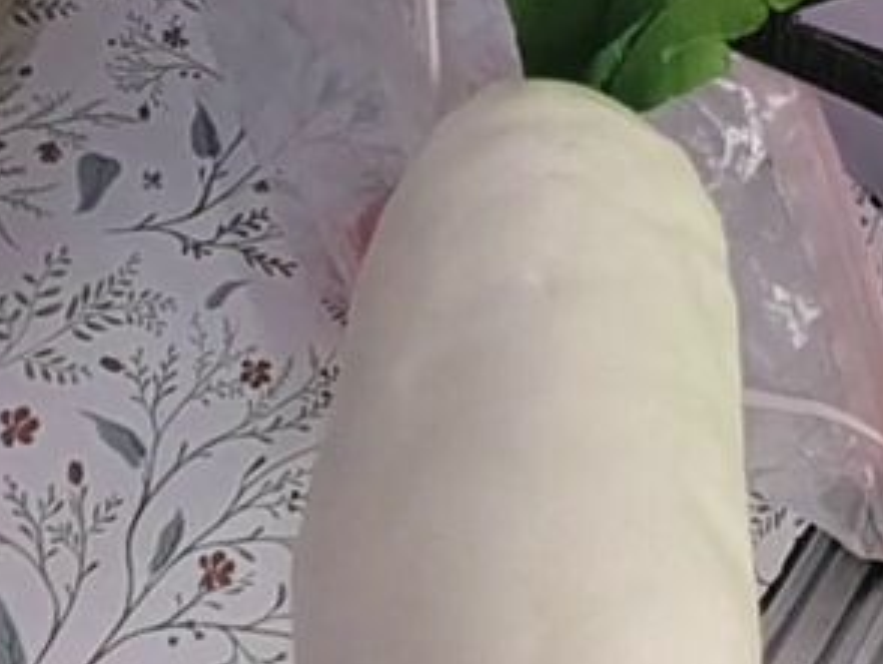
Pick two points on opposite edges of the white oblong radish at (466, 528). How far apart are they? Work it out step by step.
Physical size ≈ 4.9 cm
Edges: (301, 528), (749, 528)
Apparent size = 749 − 301 = 448 px
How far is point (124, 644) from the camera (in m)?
0.342
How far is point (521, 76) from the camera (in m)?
0.173
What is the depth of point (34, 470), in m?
0.358
